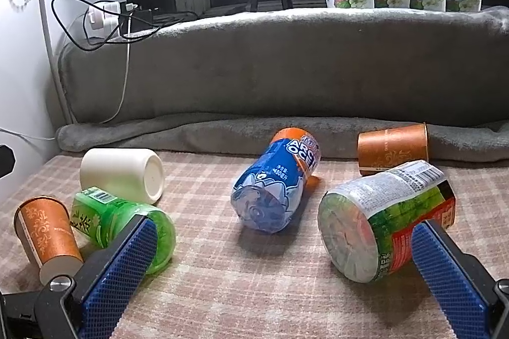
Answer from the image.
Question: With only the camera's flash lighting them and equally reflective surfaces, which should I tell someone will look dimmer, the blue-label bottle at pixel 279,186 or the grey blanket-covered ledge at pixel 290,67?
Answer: the grey blanket-covered ledge

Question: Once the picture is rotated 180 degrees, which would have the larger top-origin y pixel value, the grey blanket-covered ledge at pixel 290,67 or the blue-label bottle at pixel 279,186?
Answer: the grey blanket-covered ledge

